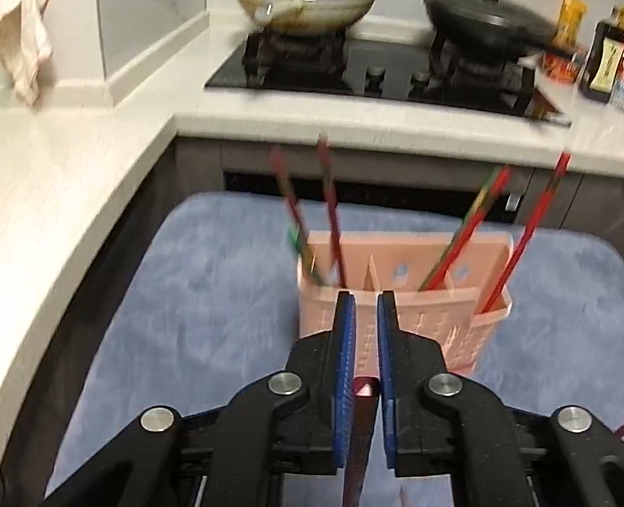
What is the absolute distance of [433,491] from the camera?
0.319 m

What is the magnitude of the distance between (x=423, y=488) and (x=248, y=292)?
283 millimetres

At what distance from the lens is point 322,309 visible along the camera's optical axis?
12.27 inches

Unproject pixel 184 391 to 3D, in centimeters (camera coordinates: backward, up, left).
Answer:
(-38.4, -13.8, 12.7)

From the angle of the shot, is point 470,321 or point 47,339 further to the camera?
point 47,339

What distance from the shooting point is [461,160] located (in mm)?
702

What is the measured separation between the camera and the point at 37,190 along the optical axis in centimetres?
50.3

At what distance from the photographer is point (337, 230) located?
13.10 inches

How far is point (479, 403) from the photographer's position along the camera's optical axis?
0.236 feet

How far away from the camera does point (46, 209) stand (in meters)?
0.477

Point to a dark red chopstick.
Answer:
(354, 480)

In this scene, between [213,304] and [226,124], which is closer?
[213,304]

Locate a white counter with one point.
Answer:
[25,175]

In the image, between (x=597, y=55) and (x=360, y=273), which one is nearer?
(x=360, y=273)

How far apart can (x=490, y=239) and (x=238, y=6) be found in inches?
42.12

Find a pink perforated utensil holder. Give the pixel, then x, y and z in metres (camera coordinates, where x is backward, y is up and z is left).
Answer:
(436, 297), at (-0.300, -0.034, -0.092)

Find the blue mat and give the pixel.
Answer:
(201, 317)

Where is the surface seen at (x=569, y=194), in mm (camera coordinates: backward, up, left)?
(-733, 108, -526)

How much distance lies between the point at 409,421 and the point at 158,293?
441 millimetres

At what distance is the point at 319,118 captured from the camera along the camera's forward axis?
2.204 feet

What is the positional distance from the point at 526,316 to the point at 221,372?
0.358 m
